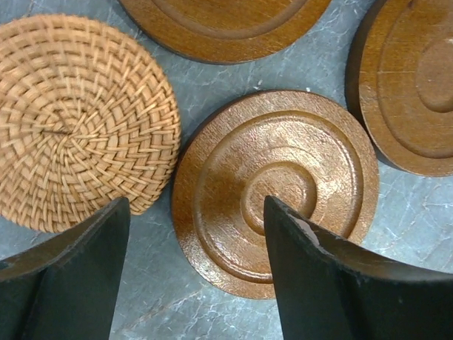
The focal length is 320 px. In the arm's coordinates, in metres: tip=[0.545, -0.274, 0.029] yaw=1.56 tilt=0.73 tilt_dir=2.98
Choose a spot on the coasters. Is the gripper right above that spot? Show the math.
Coasters: at (252, 170)
Where the gripper would land: (194, 200)
Error right in the image ≈ 0.029 m
Error up in the image ≈ 0.013 m
Image right, in the arm's axes = (cos(yaw), sin(yaw)) = (cos(1.56), sin(1.56)) = (0.011, 1.000)
Image up, in the arm's axes = (-sin(yaw), cos(yaw)) = (-1.000, 0.011)
Move = error right × image right + error up × image up = 0.029 × (0.011, 1.000) + 0.013 × (-1.000, 0.011) = (-0.013, 0.029) m
Target = tip + move = (0.545, -0.274) + (-0.013, 0.029) = (0.532, -0.245) m
Length of the move = √((-0.013)² + 0.029²) = 0.032 m
Lined up (within 0.02 m)? 0.032 ≥ 0.02, so no
